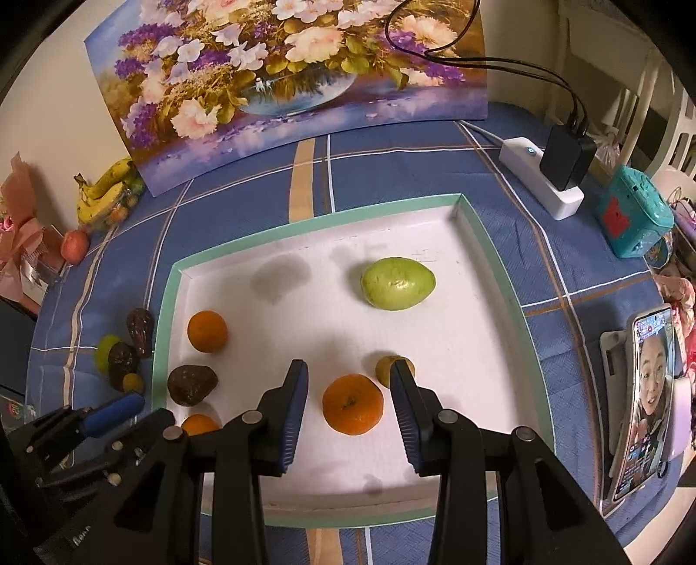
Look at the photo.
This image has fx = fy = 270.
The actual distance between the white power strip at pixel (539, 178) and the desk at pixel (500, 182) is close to 4.9 centimetres.
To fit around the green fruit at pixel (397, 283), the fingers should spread 3.7 centimetres.
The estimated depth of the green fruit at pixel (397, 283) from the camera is 17.7 centimetres.
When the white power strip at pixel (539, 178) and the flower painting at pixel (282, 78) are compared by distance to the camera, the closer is the white power strip.
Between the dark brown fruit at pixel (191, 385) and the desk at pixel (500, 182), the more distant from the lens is the desk.
